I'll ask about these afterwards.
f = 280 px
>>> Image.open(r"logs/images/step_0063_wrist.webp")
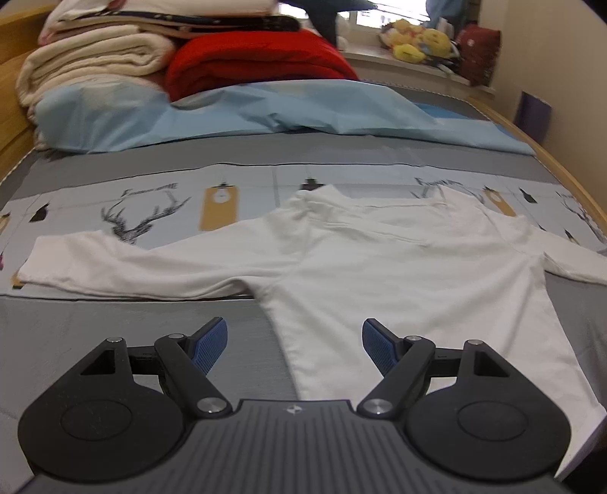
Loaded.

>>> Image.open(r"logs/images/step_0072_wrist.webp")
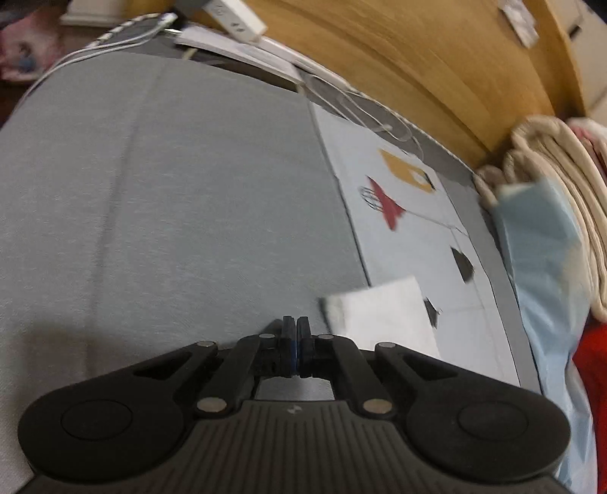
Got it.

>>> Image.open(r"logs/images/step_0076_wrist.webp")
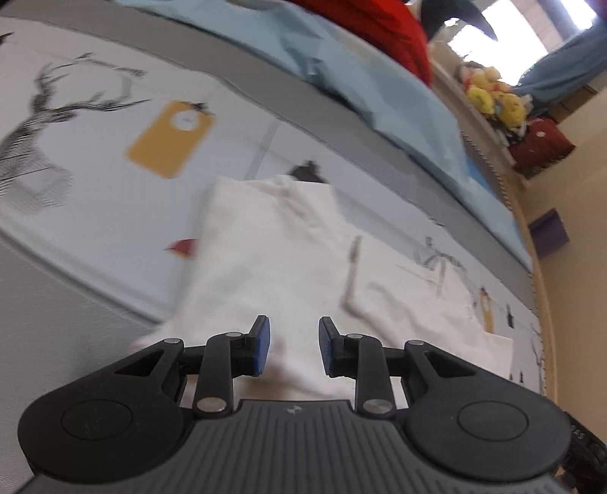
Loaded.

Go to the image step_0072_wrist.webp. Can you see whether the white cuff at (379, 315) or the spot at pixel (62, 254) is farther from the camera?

The white cuff at (379, 315)

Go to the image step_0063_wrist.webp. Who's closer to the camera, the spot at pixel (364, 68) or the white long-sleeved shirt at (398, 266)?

The white long-sleeved shirt at (398, 266)

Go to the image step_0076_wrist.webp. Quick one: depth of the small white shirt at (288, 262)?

0.273 m

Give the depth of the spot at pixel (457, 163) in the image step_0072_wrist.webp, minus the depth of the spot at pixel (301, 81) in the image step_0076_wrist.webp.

0.226 m

